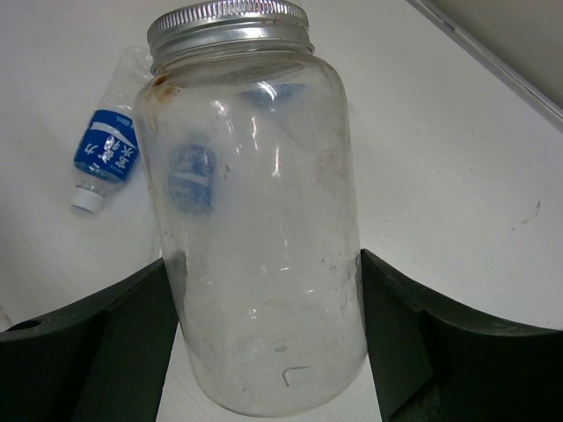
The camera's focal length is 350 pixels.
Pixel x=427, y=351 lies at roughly 0.07 meters from the camera.
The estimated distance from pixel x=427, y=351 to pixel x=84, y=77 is 0.55 meters.
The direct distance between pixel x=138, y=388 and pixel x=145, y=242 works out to 0.34 meters.
